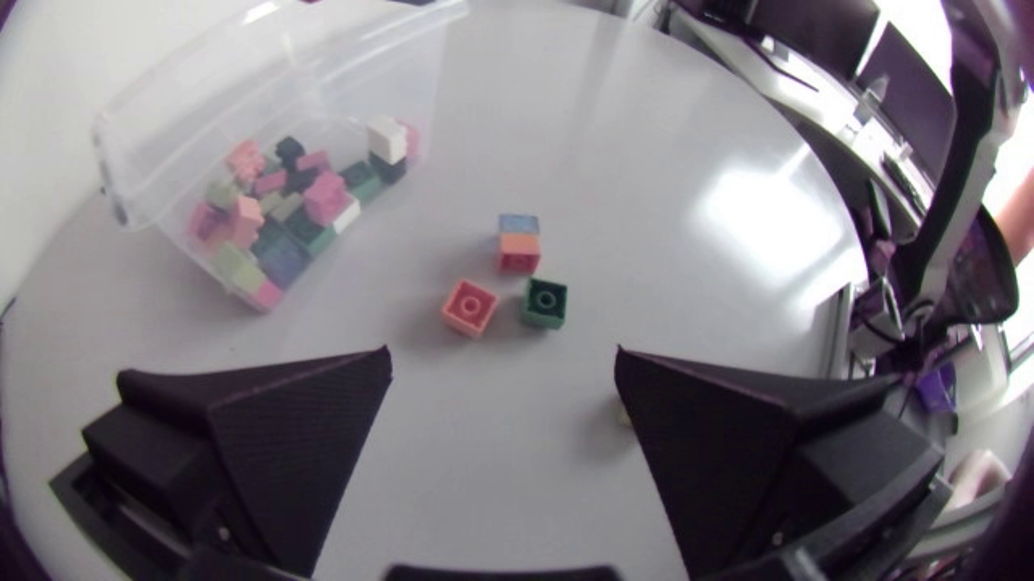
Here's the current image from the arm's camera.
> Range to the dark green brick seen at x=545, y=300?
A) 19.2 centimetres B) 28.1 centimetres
B)
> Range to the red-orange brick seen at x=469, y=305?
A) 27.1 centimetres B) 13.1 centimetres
A)
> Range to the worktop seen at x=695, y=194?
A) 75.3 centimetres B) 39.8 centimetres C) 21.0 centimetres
B)
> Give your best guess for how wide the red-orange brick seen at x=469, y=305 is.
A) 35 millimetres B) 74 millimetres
A)
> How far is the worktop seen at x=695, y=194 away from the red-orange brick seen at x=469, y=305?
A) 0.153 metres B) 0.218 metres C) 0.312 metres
C)
